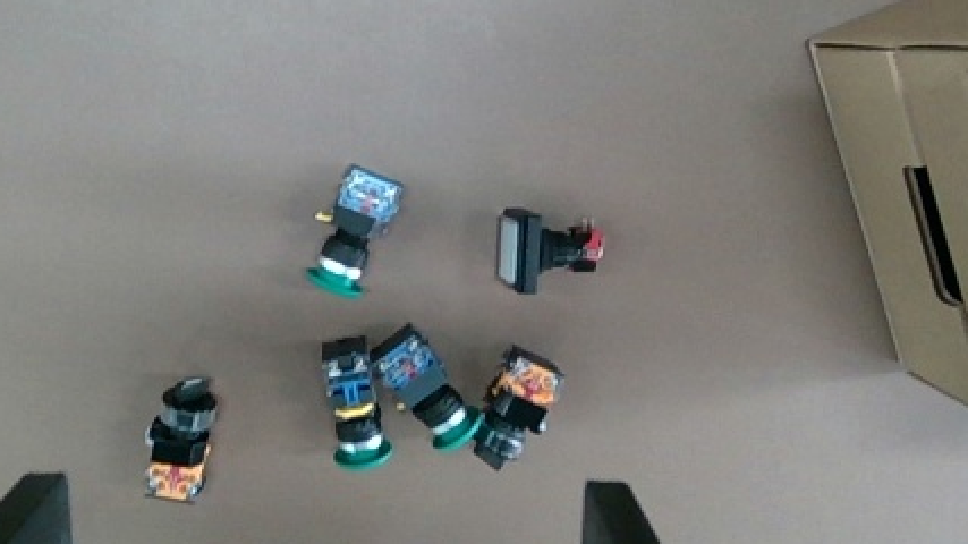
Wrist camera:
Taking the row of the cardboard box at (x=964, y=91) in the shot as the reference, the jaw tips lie below it.
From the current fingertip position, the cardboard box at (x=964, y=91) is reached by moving 30.0 cm to the right, 7.2 cm up and 28.0 cm forward.
